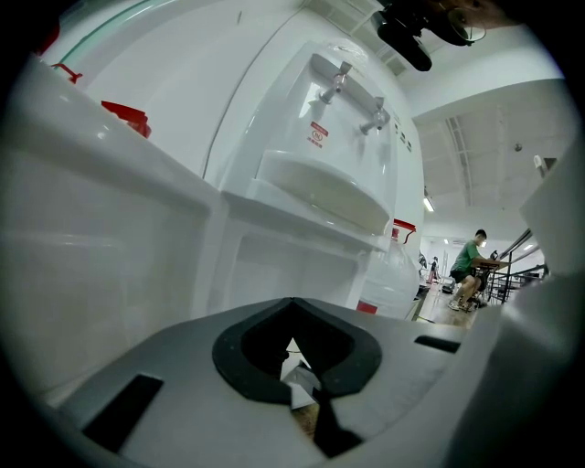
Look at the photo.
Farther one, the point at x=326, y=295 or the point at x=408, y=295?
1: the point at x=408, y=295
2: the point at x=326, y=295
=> 1: the point at x=408, y=295
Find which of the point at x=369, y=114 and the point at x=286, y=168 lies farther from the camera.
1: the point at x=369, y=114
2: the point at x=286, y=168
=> 1: the point at x=369, y=114
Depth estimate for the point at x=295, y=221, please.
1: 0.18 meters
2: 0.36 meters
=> 1: 0.18 meters
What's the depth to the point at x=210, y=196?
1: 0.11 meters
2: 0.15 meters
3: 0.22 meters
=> 1: 0.11 meters
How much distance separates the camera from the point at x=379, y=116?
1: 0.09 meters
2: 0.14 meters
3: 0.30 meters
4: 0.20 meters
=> 4: 0.20 meters
